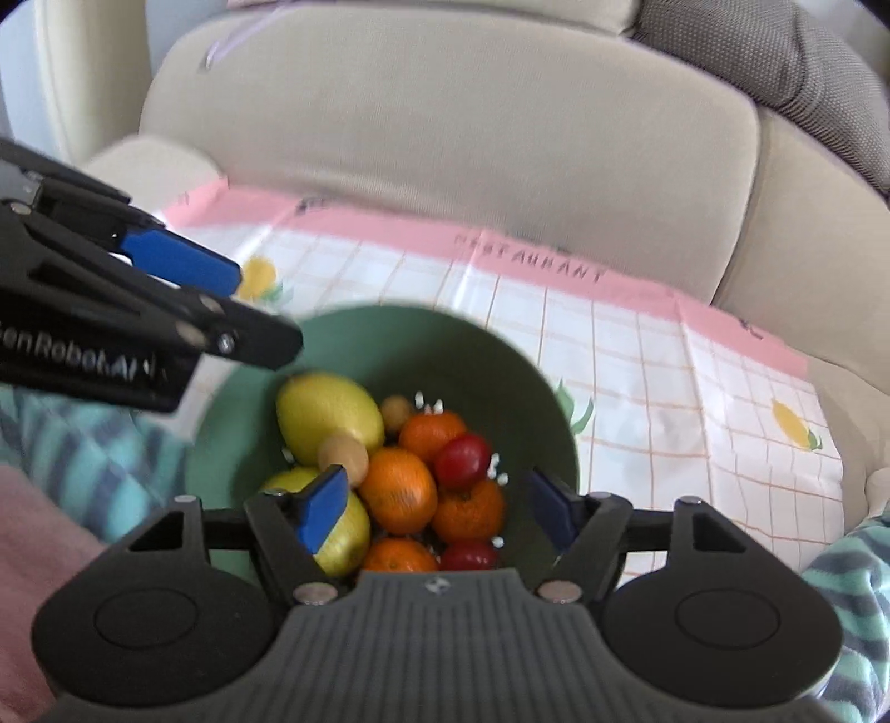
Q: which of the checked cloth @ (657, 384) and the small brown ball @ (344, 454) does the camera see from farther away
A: checked cloth
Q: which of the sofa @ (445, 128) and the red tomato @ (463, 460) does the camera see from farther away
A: sofa
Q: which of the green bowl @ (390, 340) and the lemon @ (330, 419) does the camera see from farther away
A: green bowl
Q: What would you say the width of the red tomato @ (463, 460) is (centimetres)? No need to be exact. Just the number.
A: 3
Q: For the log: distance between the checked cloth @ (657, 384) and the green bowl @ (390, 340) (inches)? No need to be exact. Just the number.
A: 9
